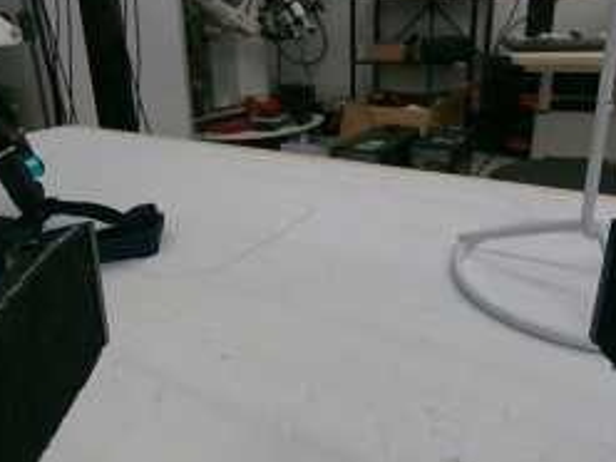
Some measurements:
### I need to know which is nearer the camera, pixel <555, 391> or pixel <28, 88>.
Looks like pixel <555, 391>.

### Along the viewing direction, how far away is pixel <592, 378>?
Looks like 20.7 cm.

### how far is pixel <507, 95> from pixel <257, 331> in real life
My estimate is 275.6 cm.

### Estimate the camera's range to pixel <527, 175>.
That's 115.7 cm.

